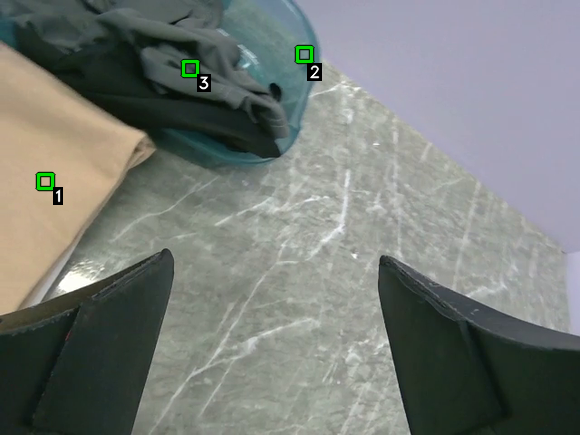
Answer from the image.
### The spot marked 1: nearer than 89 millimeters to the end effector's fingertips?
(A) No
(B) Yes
(A)

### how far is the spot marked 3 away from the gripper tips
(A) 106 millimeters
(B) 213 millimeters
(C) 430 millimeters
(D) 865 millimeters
(B)

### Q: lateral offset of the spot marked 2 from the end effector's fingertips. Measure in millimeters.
right by 20 millimeters

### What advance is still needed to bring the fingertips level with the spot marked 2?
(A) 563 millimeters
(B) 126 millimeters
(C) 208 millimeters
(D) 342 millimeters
(D)

